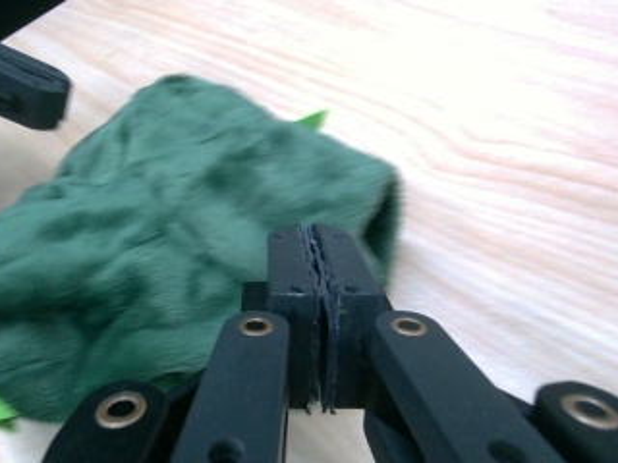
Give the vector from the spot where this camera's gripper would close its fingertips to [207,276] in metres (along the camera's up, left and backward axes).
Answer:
(-0.005, 0.028, -0.008)

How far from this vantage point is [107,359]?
0.120 m

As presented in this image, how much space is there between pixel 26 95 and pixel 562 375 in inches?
9.30

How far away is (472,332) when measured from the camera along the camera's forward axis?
154 millimetres

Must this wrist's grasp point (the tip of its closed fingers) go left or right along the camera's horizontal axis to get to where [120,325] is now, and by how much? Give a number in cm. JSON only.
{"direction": "left", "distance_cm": 5.5}

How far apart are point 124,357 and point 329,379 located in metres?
0.068

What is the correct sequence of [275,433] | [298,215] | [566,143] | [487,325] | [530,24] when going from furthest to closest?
[530,24], [566,143], [487,325], [298,215], [275,433]

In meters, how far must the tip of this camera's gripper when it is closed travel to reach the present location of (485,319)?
0.081

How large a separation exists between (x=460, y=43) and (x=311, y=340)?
0.228 meters

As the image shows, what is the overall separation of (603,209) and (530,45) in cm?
11.1

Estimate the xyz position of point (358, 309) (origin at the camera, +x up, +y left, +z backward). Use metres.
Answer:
(-0.014, -0.009, -0.078)

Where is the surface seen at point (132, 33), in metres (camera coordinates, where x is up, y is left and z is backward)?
(0.168, 0.150, -0.341)

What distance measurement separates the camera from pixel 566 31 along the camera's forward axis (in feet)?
0.777

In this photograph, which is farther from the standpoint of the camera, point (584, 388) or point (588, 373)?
point (588, 373)

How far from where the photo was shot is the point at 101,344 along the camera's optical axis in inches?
4.87

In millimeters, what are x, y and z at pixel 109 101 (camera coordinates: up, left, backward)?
(94, 144, -288)

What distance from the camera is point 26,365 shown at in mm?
117

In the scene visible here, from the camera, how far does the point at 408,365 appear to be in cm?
6.2

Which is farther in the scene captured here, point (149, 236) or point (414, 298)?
point (414, 298)

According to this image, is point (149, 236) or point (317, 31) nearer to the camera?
point (149, 236)

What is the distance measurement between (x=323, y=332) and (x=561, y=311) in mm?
108

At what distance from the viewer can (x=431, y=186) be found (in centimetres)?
19.4

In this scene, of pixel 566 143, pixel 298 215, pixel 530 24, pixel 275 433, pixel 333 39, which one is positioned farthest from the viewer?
pixel 333 39

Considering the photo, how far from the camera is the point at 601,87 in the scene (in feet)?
0.687

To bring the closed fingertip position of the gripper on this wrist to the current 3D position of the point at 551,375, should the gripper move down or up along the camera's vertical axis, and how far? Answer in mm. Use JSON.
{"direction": "down", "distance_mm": 38}

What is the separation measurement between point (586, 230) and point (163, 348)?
15.9 centimetres

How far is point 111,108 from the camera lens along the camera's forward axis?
28.3cm
